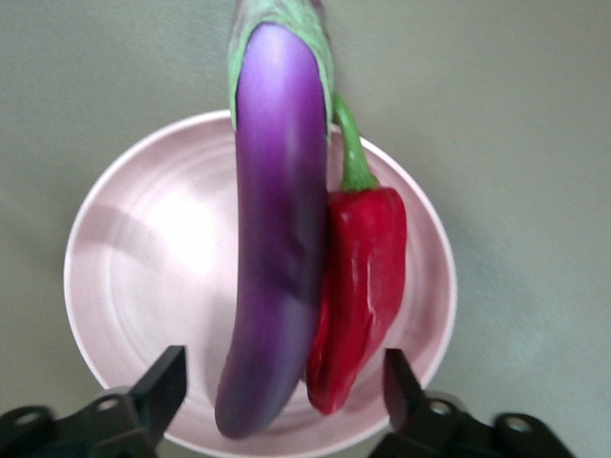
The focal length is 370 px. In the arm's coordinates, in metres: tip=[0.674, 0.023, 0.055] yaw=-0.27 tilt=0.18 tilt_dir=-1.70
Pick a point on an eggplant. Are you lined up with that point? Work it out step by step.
Eggplant: at (281, 116)
Where the gripper would land: (285, 366)
Offset right in the picture ≈ 0.003 m
Offset up in the picture ≈ 0.108 m
Picture right, in the arm's axes = (cos(yaw), sin(yaw)) = (cos(-0.27), sin(-0.27)) = (0.964, -0.267)
Picture up, in the arm's axes = (-sin(yaw), cos(yaw)) = (0.267, 0.964)
Move = offset right * picture right + offset up * picture up = 0.003 * (0.964, -0.267) + 0.108 * (0.267, 0.964) = (0.032, 0.103) m
Target = tip + move = (0.674, 0.023) + (0.032, 0.103) = (0.706, 0.126) m
Distance to move = sqrt(0.032^2 + 0.103^2) = 0.108 m
Lined up (within 0.02 m)? 0.108 >= 0.02, so no
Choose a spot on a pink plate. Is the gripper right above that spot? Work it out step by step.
Pink plate: at (151, 266)
Where the gripper would land: (285, 366)
Offset right in the picture ≈ -0.075 m
Offset up in the picture ≈ 0.033 m
Picture right, in the arm's axes = (cos(yaw), sin(yaw)) = (cos(-0.27), sin(-0.27)) = (0.964, -0.267)
Picture up, in the arm's axes = (-sin(yaw), cos(yaw)) = (0.267, 0.964)
Move = offset right * picture right + offset up * picture up = -0.075 * (0.964, -0.267) + 0.033 * (0.267, 0.964) = (-0.063, 0.052) m
Target = tip + move = (0.674, 0.023) + (-0.063, 0.052) = (0.611, 0.075) m
Distance to move = sqrt((-0.063)^2 + 0.052^2) = 0.082 m
Lined up (within 0.02 m)? 0.082 >= 0.02, so no
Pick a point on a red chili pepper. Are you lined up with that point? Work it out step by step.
Red chili pepper: at (368, 221)
Where the gripper would land: (285, 366)
Offset right in the picture ≈ 0.037 m
Offset up in the picture ≈ 0.066 m
Picture right, in the arm's axes = (cos(yaw), sin(yaw)) = (cos(-0.27), sin(-0.27)) = (0.964, -0.267)
Picture up, in the arm's axes = (-sin(yaw), cos(yaw)) = (0.267, 0.964)
Move = offset right * picture right + offset up * picture up = 0.037 * (0.964, -0.267) + 0.066 * (0.267, 0.964) = (0.053, 0.054) m
Target = tip + move = (0.674, 0.023) + (0.053, 0.054) = (0.727, 0.077) m
Distance to move = sqrt(0.053^2 + 0.054^2) = 0.076 m
Lined up (within 0.02 m)? 0.076 >= 0.02, so no
